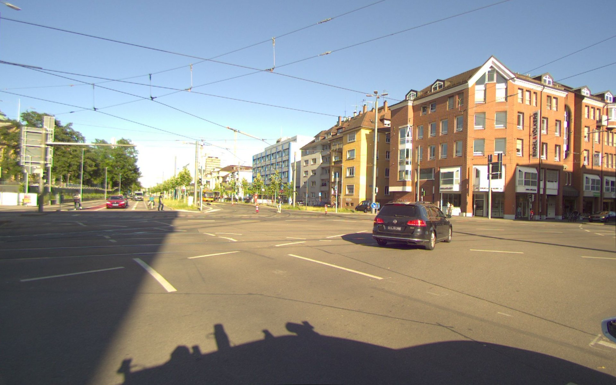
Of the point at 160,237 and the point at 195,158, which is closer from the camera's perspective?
the point at 160,237

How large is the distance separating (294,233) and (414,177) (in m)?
40.0

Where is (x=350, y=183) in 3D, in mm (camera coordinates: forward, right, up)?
(61078, 7811, 2183)

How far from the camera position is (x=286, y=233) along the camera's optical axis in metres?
12.3

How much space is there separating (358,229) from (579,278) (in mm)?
9406

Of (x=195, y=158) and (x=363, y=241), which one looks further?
(x=195, y=158)

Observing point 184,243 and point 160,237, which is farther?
point 160,237

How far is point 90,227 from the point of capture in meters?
12.0

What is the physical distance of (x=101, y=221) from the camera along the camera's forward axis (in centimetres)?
1421

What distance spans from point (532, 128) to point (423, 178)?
14562mm

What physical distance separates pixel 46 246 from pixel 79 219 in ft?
27.7

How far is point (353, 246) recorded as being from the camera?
31.4 ft

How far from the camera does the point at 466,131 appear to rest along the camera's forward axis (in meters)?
41.3

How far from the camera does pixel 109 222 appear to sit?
14.0 meters

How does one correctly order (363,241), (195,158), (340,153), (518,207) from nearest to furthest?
(363,241) < (195,158) < (518,207) < (340,153)

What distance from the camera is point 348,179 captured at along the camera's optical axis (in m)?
61.5

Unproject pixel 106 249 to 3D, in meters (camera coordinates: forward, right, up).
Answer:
(7.70, -4.98, -1.28)

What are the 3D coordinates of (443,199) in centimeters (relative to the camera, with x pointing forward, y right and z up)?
(5054, 2126, -77)

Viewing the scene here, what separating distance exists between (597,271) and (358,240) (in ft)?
20.3

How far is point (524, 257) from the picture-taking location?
8464 mm

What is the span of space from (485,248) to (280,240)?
6583mm

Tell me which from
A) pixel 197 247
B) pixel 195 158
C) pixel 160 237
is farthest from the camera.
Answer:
pixel 195 158

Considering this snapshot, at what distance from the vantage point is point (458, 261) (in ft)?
25.0
